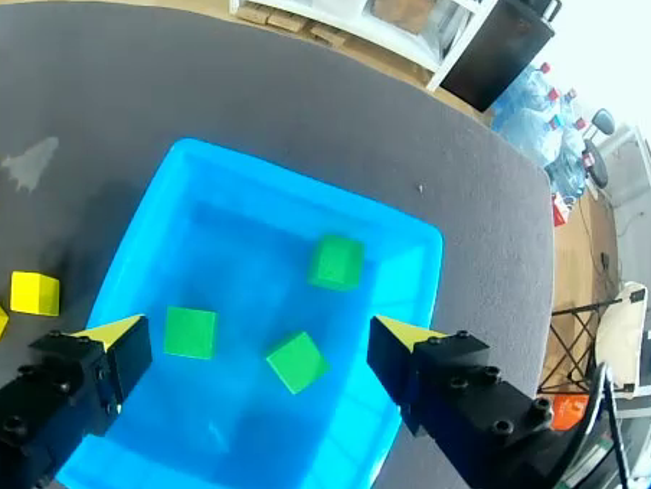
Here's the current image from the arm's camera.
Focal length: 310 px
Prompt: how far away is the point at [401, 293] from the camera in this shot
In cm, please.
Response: 18.6

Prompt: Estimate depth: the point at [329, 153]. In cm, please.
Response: 25.3

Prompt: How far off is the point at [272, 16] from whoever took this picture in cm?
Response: 115.0

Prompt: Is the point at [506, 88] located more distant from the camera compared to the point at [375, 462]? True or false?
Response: True

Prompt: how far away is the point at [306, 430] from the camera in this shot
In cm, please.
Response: 18.8

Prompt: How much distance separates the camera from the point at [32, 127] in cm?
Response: 18.3

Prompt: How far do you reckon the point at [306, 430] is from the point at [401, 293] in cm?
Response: 11.6

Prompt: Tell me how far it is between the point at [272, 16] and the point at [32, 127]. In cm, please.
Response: 137.6

